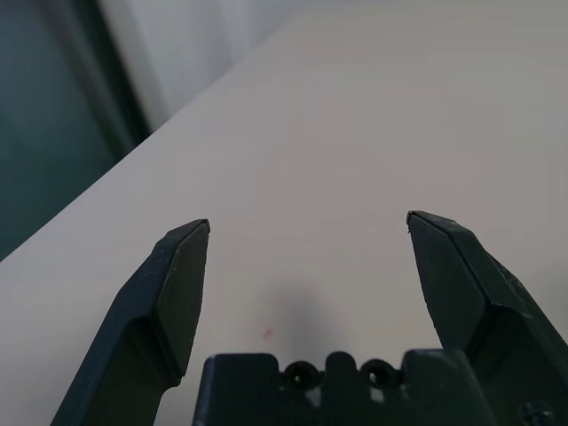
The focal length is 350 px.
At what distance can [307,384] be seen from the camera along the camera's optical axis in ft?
0.20

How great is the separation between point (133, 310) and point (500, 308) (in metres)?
0.08

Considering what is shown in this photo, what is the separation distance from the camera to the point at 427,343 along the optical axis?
0.17 m

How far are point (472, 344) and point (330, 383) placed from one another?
0.04 m

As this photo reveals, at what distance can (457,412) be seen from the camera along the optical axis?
5.5cm

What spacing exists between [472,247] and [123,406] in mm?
89

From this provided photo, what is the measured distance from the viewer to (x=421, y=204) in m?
0.27

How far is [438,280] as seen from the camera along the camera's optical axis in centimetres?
9.8

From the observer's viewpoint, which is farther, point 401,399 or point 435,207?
point 435,207

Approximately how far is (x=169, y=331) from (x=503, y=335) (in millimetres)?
76

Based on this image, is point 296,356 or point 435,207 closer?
point 296,356

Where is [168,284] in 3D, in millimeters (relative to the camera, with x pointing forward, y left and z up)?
(86, 29, -18)

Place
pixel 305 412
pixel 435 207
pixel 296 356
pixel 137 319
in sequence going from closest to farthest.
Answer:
1. pixel 305 412
2. pixel 137 319
3. pixel 296 356
4. pixel 435 207

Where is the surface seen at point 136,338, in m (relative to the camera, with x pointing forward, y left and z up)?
(0.077, 0.033, -0.028)

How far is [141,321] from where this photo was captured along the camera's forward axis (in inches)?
3.05

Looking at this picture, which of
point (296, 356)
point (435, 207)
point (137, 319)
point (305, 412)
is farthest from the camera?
point (435, 207)

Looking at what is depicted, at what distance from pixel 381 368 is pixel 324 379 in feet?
0.03

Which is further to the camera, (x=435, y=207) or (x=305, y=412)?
(x=435, y=207)

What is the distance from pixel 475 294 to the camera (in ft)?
0.26

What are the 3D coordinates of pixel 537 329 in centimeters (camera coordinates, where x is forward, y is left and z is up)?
(6.9, -5.0, -2.3)

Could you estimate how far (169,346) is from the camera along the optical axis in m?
0.08

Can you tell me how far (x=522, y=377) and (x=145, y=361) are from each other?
3.22 inches

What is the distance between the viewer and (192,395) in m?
0.16
